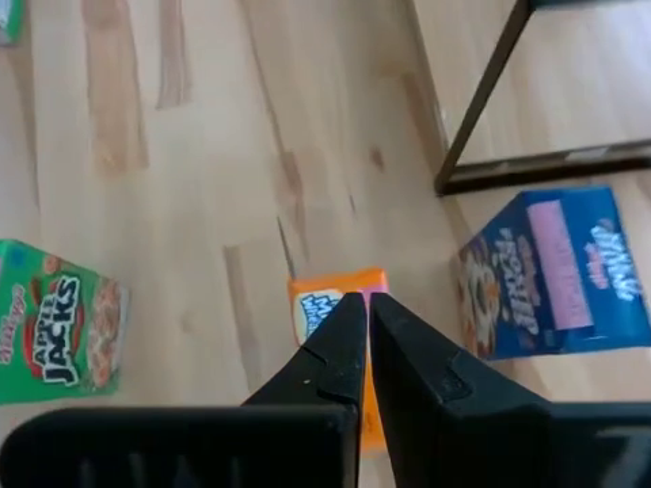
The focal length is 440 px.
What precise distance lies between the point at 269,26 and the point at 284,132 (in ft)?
0.343

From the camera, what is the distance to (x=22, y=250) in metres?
0.211

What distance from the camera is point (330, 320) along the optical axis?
0.289 feet

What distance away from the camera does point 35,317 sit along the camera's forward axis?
0.220 metres

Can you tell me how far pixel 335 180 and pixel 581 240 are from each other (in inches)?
7.29

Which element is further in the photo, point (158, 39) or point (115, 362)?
point (158, 39)

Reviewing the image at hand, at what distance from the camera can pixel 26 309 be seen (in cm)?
21.4

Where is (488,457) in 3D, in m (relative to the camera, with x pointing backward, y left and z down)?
(-0.046, -0.017, 0.022)

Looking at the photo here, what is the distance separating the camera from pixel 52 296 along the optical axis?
0.762 feet

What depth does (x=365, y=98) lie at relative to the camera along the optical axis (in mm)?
353

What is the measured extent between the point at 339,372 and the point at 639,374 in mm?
304

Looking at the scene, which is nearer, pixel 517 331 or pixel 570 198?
pixel 570 198

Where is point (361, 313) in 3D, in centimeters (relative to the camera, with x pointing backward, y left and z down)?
(-9.2, -0.7, 1.4)

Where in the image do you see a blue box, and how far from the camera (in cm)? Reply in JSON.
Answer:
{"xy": [552, 277], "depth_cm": 18.3}

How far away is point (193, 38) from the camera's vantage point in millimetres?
378

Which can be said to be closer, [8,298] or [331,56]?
[8,298]

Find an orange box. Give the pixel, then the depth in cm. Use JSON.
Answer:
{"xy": [311, 307], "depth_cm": 18.5}

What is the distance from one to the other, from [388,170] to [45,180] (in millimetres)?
263

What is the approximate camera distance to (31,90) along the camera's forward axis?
0.369 metres
